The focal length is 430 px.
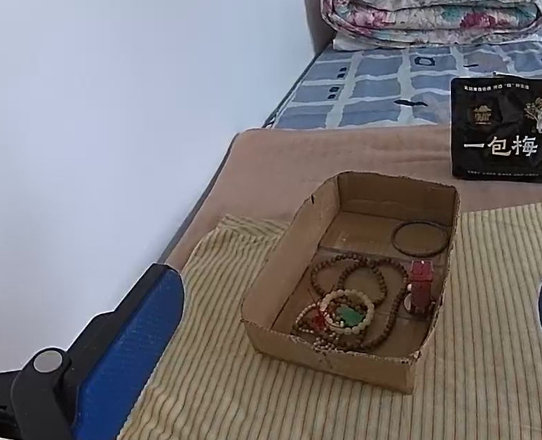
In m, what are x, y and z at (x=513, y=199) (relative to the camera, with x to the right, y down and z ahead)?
(0.333, -0.021, 0.532)

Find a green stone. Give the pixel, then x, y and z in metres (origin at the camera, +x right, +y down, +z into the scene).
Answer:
(349, 314), at (0.077, 0.098, 0.431)

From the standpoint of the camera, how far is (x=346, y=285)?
477mm

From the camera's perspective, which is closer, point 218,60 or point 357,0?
point 218,60

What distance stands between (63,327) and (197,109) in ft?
1.354

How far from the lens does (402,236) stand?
1.706 ft

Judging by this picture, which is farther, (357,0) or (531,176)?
(357,0)

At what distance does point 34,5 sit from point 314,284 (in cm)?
42.5

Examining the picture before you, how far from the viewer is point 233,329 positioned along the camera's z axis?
464 millimetres

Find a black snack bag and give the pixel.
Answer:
[528,129]

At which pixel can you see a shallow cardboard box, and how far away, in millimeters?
(286, 341), 371 millimeters

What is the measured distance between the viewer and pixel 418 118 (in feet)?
2.641

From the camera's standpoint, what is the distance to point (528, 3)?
102.3 cm

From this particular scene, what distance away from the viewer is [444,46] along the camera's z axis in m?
1.181

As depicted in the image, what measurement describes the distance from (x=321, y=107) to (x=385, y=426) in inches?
30.05

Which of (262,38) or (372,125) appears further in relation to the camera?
(262,38)

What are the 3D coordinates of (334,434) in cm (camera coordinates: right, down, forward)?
(4.6, 19.1, 34.5)

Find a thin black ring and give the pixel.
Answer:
(419, 237)

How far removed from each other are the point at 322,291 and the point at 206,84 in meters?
0.423

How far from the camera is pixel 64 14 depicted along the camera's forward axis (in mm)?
396

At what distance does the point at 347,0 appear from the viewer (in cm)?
118.2
